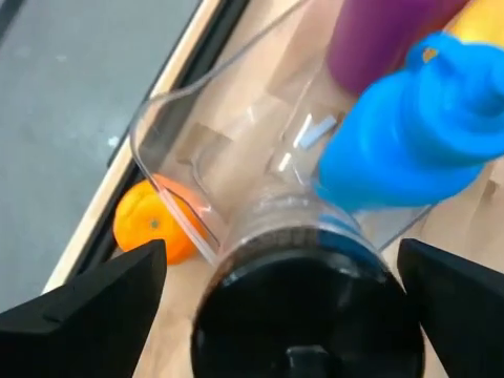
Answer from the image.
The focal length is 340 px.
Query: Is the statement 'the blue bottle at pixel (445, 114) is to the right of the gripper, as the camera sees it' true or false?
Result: True.
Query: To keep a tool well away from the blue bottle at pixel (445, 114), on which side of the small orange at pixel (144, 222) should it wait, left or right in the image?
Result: Left.
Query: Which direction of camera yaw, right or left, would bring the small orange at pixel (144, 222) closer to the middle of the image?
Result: Left.
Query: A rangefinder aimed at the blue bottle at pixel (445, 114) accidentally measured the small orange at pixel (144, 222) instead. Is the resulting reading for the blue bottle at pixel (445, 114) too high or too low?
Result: Too high.
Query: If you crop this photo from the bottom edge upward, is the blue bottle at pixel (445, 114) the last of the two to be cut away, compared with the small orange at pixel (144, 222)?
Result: Yes.
